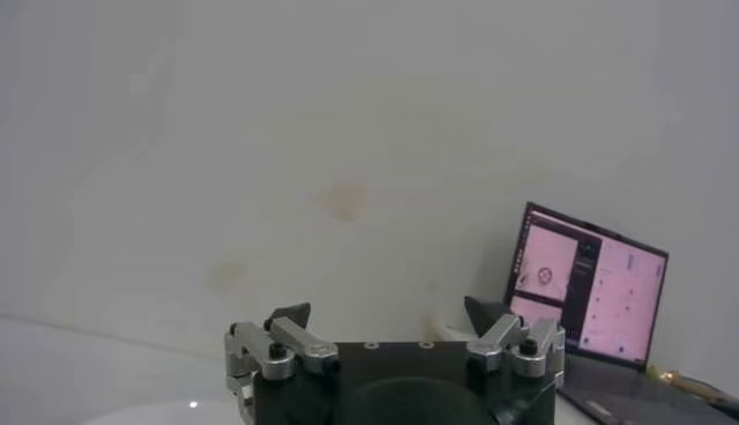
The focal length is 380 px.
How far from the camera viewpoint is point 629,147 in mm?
828

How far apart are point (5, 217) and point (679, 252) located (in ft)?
4.309

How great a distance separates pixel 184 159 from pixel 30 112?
22.7 cm

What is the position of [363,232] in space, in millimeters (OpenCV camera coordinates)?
(-17, 24, 697)

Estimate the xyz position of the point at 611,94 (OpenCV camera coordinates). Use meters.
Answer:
(0.510, -0.268, 0.804)

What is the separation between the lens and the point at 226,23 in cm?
61.6

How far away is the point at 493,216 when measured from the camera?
75.7 centimetres

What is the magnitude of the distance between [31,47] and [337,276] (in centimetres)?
59.0

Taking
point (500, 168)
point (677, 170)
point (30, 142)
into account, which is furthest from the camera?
point (677, 170)

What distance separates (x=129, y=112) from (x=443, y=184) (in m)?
0.547

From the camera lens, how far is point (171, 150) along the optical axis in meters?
0.613

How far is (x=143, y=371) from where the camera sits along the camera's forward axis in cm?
53.7

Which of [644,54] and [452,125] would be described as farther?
[644,54]

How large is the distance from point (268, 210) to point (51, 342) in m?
0.358

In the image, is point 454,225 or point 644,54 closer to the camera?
point 454,225

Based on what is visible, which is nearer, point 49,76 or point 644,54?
point 49,76

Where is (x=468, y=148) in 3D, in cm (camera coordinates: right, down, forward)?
(18.5, -13.7, 73.3)

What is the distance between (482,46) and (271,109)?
0.414 meters

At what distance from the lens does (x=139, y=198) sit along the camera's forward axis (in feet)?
1.989

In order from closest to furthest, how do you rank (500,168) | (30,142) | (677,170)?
(30,142) → (500,168) → (677,170)

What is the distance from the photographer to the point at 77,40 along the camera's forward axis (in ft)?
1.901

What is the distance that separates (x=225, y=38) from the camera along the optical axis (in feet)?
2.024

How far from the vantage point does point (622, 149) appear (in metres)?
0.824
